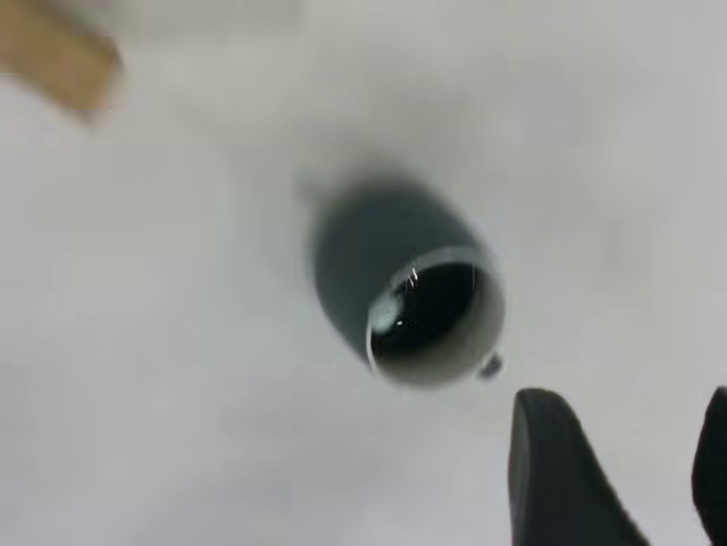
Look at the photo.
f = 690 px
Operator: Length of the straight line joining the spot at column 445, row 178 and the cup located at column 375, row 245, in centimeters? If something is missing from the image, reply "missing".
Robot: 8.0 centimetres
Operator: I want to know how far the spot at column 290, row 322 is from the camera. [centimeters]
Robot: 43.1 centimetres
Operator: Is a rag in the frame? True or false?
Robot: False
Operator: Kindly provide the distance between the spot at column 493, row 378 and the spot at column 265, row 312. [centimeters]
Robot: 18.9 centimetres
